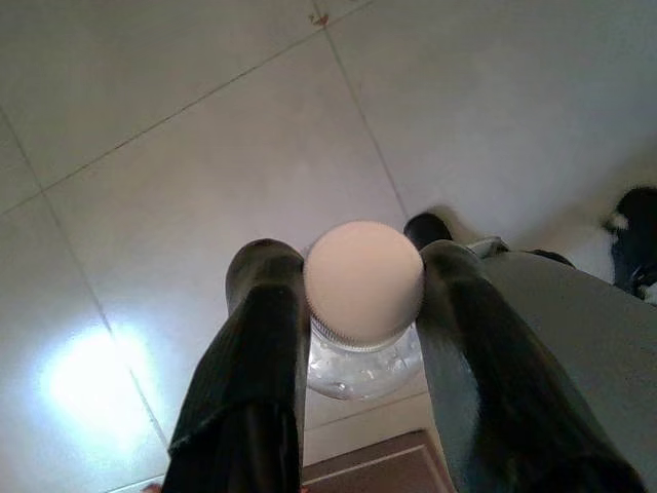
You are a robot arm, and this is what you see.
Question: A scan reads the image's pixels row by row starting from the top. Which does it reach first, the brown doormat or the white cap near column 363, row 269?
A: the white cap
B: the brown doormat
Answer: A

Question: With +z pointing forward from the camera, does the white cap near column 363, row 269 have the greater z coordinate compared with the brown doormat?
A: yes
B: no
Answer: B

